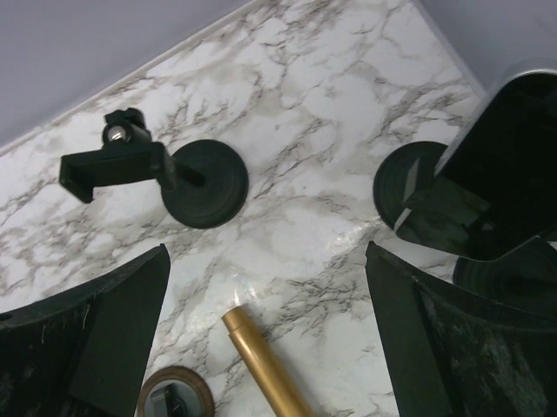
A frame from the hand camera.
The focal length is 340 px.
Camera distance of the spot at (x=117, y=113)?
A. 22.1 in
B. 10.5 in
B
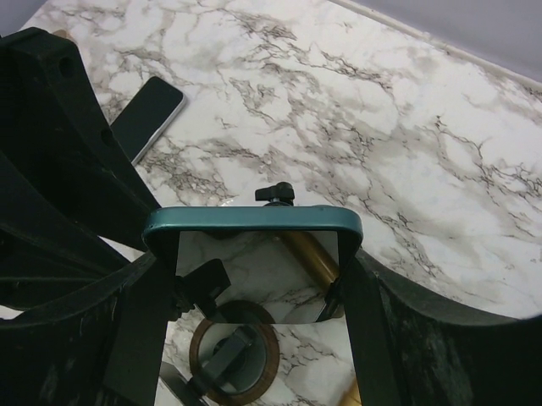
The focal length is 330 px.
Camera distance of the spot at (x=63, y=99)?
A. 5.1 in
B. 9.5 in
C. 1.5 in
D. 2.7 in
A
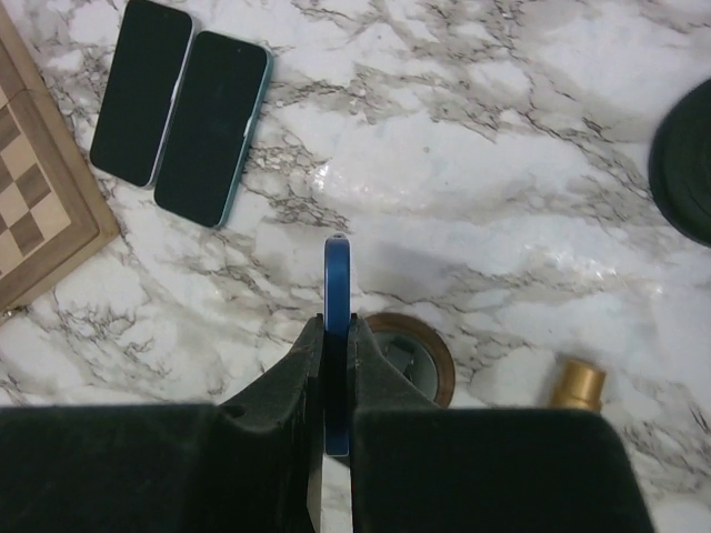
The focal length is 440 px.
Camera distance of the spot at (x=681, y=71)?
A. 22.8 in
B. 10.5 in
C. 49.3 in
B
